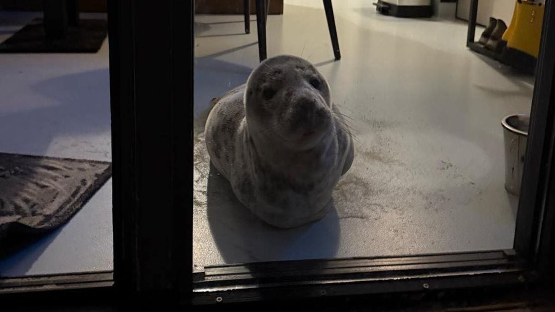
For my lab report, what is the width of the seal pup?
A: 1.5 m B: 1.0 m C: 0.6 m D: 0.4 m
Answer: D
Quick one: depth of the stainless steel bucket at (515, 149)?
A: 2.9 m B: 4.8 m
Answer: A
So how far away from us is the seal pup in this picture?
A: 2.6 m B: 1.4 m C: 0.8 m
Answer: A
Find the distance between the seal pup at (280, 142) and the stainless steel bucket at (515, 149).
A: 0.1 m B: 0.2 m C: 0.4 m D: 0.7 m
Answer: D
